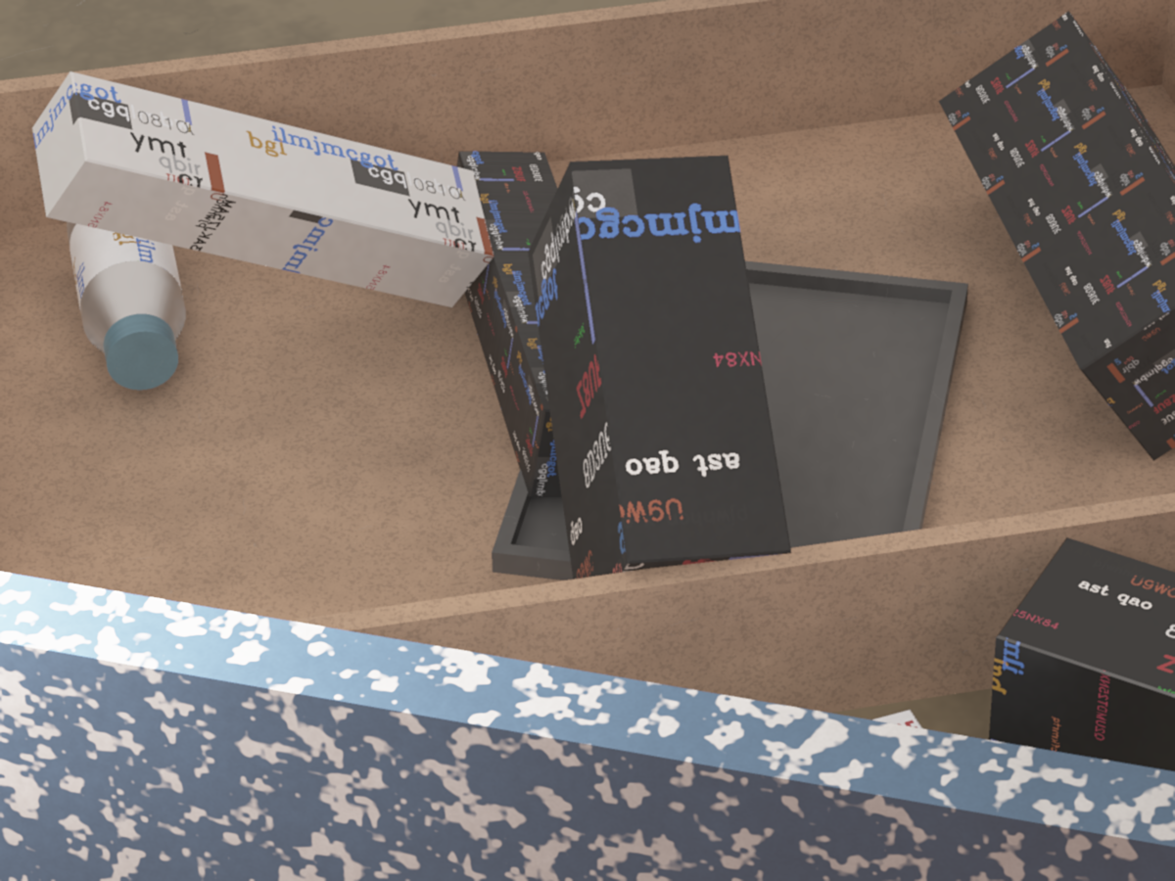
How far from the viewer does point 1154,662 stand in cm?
130.7

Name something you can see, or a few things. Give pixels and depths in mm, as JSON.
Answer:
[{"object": "bottle", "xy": [128, 302], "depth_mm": 1542}]

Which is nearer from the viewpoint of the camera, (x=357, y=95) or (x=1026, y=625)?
(x=1026, y=625)

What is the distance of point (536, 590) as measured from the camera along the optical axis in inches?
52.68

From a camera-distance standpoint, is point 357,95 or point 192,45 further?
point 192,45

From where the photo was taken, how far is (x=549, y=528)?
1.476m

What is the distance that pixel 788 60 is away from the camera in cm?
168.4

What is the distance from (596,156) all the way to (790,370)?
189mm

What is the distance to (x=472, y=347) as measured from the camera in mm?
1579

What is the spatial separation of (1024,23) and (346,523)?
43.1 cm

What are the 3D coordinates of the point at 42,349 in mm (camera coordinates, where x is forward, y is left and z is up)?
(1581, 234, 39)

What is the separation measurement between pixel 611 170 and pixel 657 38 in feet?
0.931

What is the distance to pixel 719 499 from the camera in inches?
53.26

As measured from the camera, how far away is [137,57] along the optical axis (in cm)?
177.4

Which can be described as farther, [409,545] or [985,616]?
[409,545]

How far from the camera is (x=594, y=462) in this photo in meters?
1.379

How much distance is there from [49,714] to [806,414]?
82.8 centimetres

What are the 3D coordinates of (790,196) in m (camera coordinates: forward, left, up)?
(1.666, -0.092, 0.111)
